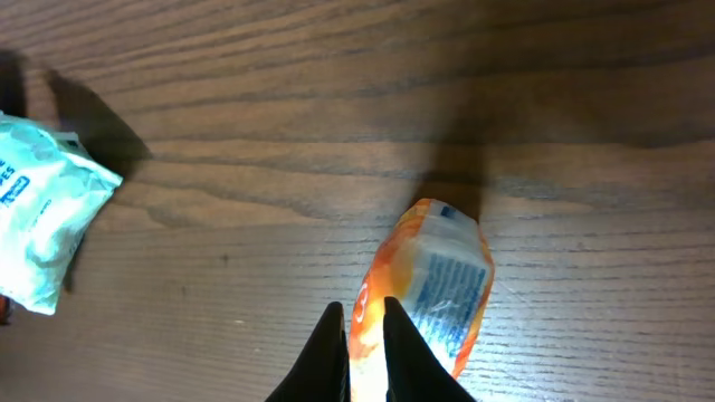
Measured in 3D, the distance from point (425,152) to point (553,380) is 10.3 centimeters.
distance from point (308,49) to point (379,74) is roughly 3.3 centimeters
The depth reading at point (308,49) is 15.0 centimeters.
